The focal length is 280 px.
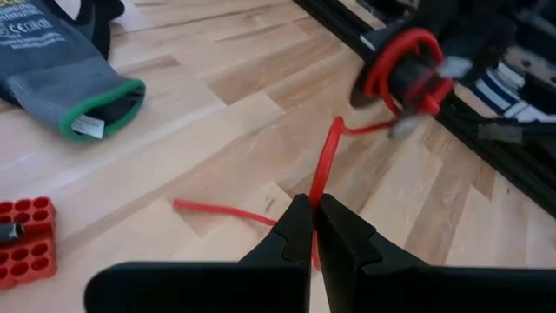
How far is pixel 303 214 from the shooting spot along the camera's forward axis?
0.084 metres

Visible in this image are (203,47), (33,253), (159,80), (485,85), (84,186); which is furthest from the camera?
(485,85)

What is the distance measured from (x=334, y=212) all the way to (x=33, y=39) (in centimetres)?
27.8

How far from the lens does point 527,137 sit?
0.371 m

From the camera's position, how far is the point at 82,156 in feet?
0.668

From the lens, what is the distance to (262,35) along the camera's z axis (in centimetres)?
38.6

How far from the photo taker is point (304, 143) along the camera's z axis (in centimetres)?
29.6

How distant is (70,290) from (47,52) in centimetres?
18.7

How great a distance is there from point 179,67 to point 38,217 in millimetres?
187

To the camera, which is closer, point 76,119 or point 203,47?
point 76,119

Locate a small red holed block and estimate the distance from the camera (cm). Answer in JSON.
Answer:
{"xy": [26, 239], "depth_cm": 15.3}

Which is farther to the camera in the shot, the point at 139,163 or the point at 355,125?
the point at 355,125

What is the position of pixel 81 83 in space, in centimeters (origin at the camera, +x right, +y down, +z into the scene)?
(-15.3, -5.8, 21.3)

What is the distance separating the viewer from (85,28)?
250 millimetres

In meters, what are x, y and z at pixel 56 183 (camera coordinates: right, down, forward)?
(-0.151, 0.017, 0.187)

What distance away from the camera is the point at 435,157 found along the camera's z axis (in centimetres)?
37.2

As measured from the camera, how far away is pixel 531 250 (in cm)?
33.6

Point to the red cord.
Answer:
(319,193)

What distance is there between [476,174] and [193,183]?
1.239ft
